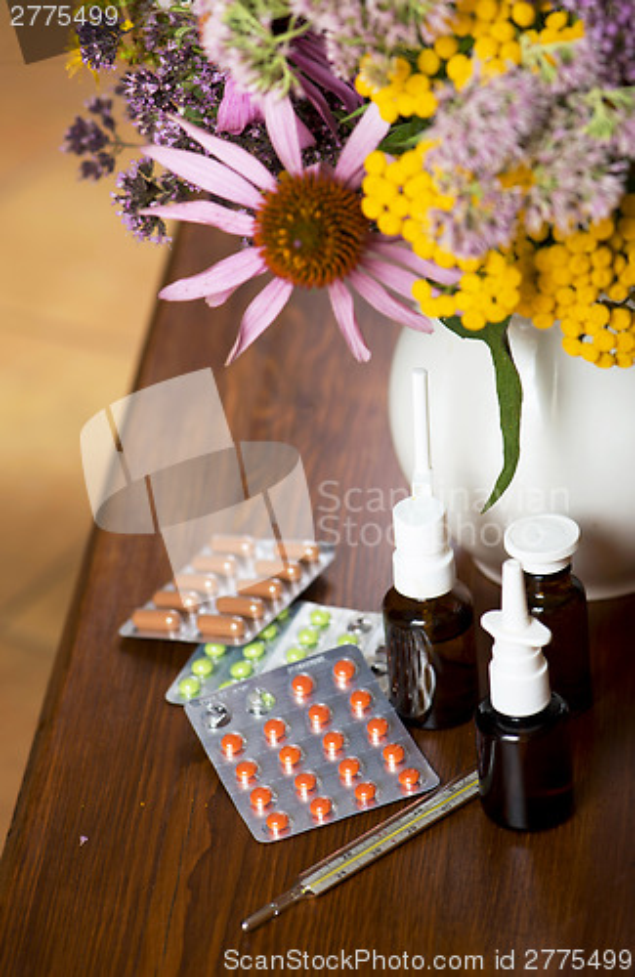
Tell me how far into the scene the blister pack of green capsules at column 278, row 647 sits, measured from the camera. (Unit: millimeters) 783 millimeters
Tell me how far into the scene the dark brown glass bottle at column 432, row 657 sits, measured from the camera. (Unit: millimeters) 726 millimeters
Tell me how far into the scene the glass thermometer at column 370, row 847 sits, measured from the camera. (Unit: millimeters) 696 millimeters
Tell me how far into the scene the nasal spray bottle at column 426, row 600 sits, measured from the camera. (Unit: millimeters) 715 millimeters
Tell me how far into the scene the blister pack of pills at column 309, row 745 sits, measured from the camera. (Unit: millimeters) 728 millimeters
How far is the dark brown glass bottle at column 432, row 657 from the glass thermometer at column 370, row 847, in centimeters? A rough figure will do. 7 centimeters
